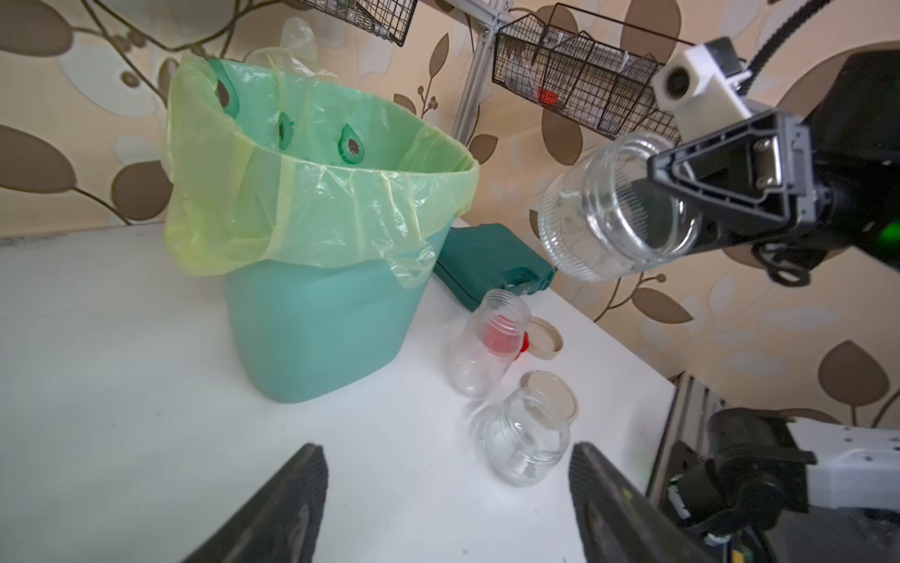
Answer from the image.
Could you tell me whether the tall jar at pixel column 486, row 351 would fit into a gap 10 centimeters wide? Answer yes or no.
Yes
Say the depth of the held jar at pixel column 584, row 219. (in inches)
Around 7.7 inches
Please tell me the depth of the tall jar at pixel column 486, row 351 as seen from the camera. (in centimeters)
Around 37.9 centimeters
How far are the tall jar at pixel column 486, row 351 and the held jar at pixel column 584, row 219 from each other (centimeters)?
Around 21.9 centimeters
